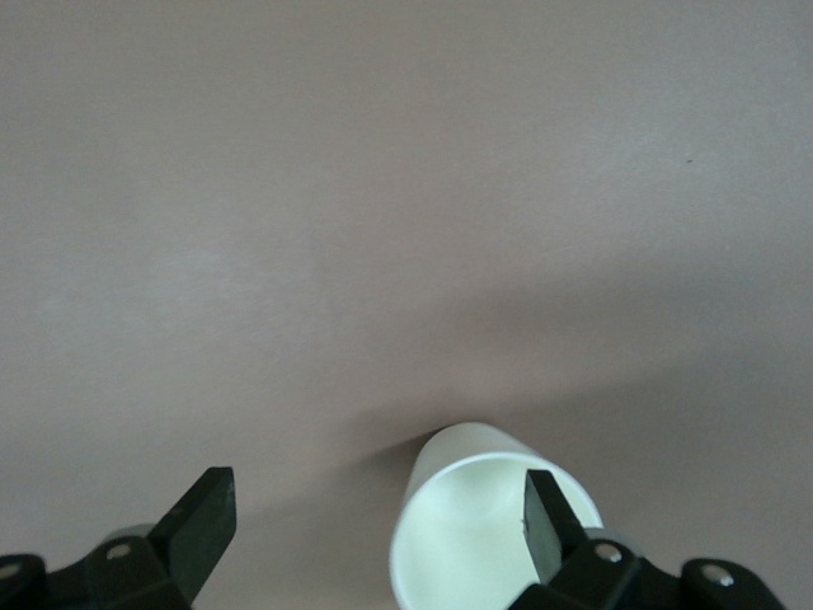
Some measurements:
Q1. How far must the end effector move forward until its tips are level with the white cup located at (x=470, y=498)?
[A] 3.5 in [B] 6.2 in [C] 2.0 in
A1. A

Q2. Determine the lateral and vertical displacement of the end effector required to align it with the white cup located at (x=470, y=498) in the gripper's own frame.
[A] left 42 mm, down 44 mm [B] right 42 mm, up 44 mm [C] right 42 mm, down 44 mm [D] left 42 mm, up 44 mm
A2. C

